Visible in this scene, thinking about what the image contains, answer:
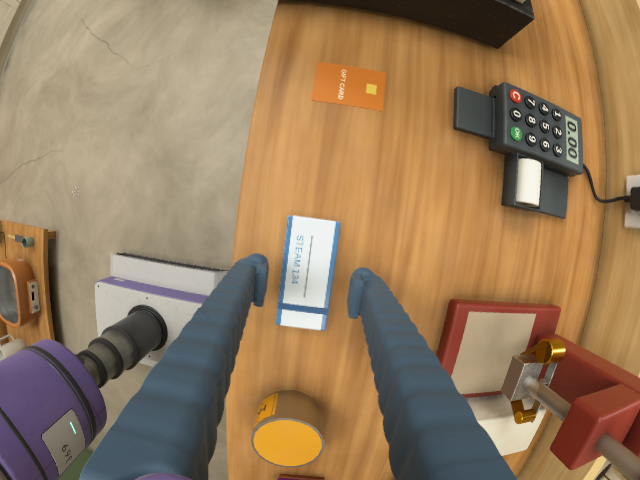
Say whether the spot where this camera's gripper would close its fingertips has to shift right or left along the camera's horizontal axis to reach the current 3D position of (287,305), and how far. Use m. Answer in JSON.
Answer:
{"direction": "left", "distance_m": 0.026}

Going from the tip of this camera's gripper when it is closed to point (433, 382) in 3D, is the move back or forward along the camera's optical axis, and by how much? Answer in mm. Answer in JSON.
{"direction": "back", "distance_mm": 203}

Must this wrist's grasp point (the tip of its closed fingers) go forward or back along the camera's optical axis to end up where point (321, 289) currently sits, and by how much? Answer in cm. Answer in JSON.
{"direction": "forward", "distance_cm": 4.1}

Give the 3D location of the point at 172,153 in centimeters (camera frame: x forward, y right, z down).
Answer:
(119.9, -66.3, -38.9)

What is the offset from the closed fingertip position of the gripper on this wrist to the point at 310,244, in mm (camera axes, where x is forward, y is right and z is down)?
(36, 1, -41)

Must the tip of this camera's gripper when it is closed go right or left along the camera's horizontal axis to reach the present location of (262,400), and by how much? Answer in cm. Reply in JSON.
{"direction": "left", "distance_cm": 6.4}

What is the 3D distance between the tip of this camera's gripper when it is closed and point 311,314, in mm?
60

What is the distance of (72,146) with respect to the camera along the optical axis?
1.168 metres

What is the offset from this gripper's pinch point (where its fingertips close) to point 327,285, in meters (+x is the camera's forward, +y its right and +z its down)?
(0.041, 0.020, 0.006)

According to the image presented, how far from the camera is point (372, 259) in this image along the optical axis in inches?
13.55

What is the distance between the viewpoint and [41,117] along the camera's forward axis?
3.728 feet

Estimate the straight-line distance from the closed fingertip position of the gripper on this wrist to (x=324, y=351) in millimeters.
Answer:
107

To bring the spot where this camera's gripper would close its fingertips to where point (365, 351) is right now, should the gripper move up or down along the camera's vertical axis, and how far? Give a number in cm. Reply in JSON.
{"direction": "down", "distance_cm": 9.4}

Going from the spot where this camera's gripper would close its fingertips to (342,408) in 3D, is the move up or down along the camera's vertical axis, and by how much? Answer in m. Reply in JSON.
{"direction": "down", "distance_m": 0.182}

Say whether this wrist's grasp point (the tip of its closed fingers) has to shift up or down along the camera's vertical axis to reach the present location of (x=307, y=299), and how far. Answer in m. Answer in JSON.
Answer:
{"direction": "down", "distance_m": 0.023}

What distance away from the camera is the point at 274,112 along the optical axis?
1.069 ft

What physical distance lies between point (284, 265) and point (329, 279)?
5.3 centimetres

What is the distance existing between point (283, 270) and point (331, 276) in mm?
55

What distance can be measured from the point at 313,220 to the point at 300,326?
0.410 ft

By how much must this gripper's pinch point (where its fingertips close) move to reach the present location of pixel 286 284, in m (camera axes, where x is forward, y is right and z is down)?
(0.039, -0.026, 0.005)
